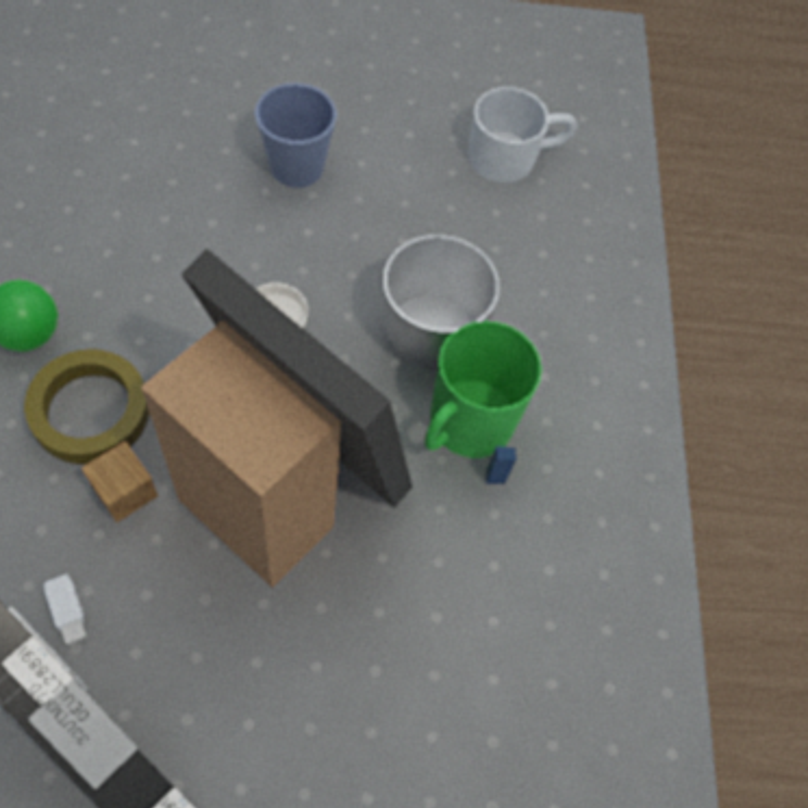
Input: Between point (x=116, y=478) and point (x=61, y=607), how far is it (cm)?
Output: Around 11cm.
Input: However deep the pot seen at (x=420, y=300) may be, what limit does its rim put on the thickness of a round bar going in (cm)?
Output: Around 10cm.
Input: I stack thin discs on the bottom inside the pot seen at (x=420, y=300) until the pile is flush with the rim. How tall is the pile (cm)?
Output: Around 8cm.
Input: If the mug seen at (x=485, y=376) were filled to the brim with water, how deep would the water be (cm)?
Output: Around 10cm.
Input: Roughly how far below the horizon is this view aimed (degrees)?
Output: Around 62°.
